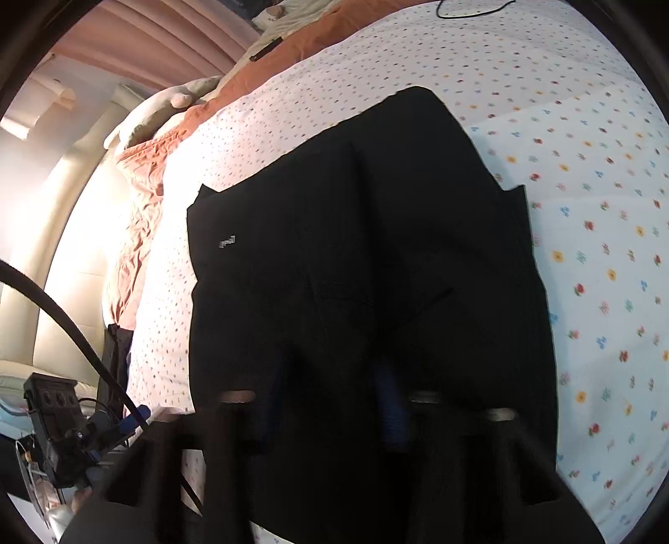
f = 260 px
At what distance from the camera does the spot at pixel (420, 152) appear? 15.7 centimeters.
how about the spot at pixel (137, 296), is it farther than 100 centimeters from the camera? No
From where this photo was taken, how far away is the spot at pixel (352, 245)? Approximately 14.5 centimeters.
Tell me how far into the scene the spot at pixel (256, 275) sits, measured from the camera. 16.9 centimeters from the camera.
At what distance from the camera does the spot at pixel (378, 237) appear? The depth is 15.9 centimeters.
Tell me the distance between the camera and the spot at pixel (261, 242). Somewhere near 17.5 centimeters.
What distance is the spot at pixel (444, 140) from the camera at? Close to 15.1 centimeters.
